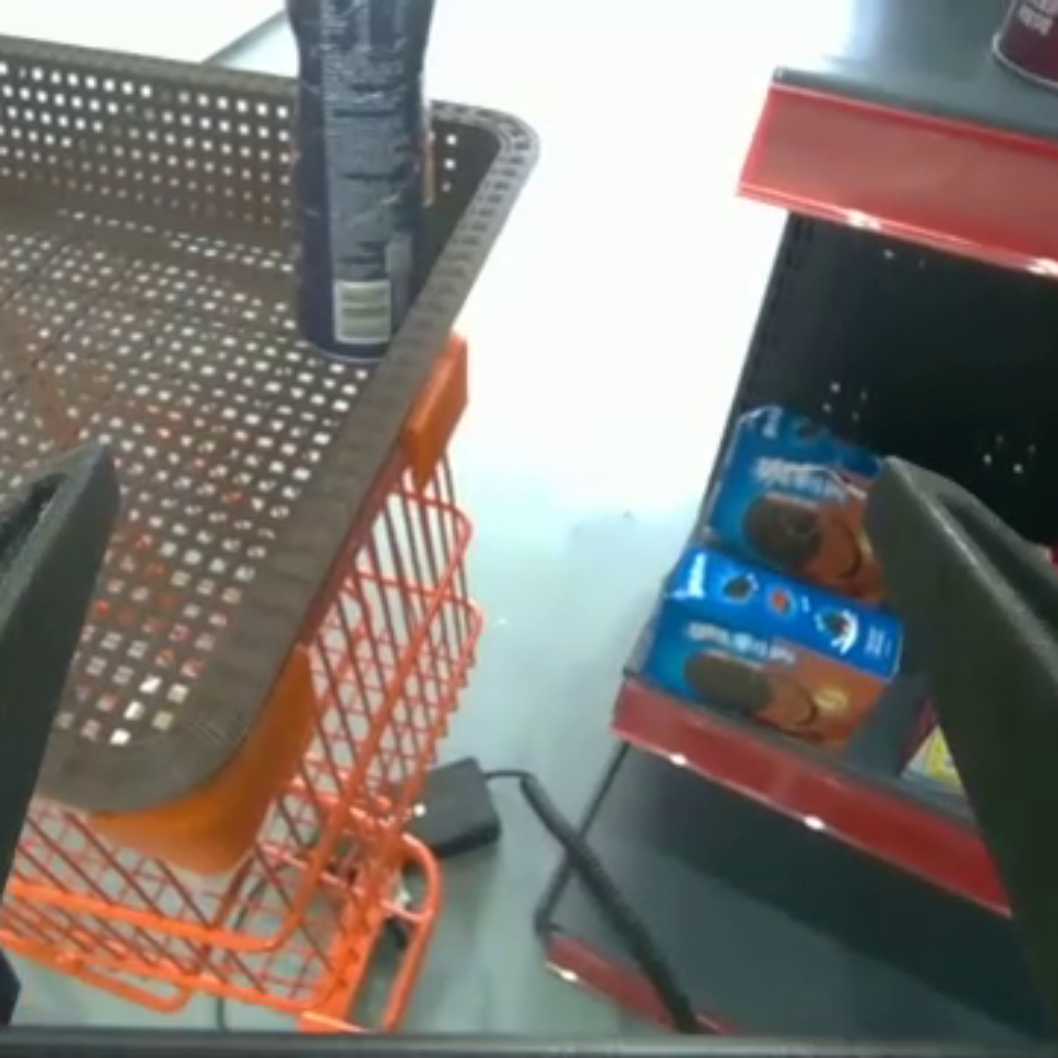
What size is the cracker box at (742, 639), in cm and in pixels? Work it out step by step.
Physical span: about 12.9 cm
Endpoints: (662, 610), (880, 690)
Apparent span = sqrt((880 - 662)^2 + (690 - 610)^2) = 232 px
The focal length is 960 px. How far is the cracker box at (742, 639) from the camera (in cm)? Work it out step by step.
Distance = focal length * physical span / apparent span = 960 * 12.9 / 232 = 53.4 cm
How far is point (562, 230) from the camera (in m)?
1.871
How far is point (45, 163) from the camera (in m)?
0.516
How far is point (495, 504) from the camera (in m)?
1.457
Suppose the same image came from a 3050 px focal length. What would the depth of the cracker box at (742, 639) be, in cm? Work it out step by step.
Distance = focal length * physical span / apparent span = 3050 * 12.9 / 232 = 169.6 cm
